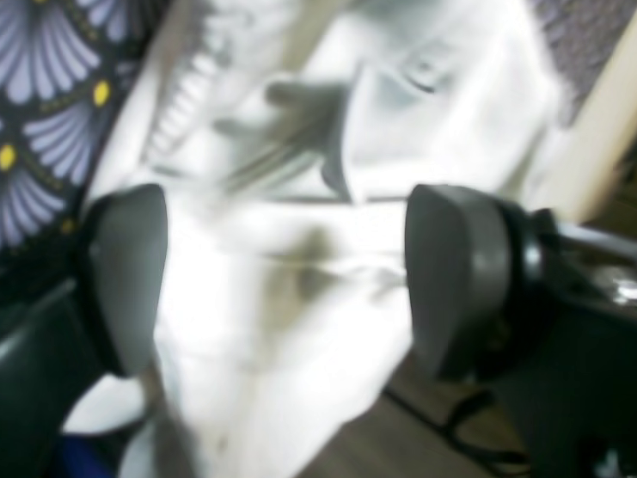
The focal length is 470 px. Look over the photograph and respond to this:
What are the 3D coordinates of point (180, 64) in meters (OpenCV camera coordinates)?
(-0.032, -0.041, 0.107)

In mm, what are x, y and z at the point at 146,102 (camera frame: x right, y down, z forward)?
(-41, -33, 109)

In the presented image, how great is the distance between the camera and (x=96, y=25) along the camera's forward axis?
10.6cm

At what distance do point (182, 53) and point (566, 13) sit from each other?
1.190ft

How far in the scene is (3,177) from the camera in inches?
4.12

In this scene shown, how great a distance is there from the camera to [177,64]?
0.11 metres

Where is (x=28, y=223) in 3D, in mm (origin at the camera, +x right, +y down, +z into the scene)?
(-74, -4, 114)

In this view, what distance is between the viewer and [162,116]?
10.9 cm

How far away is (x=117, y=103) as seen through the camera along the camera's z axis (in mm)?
115

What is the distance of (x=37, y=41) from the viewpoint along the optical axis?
3.85 inches

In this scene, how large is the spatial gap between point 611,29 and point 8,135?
578 mm

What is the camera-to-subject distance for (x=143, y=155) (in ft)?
0.36

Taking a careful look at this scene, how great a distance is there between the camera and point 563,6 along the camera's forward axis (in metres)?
0.35

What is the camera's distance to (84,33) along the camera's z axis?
0.343 feet
